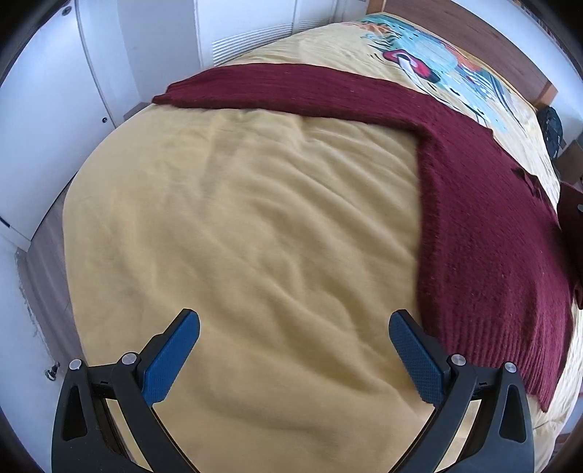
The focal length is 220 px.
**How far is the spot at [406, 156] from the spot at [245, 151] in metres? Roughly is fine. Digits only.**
0.19

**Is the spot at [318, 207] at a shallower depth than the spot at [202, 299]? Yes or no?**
No

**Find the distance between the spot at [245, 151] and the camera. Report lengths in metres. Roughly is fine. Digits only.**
0.22

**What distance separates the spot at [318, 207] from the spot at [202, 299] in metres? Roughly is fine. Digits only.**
0.13

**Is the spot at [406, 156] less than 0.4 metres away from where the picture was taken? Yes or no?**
Yes

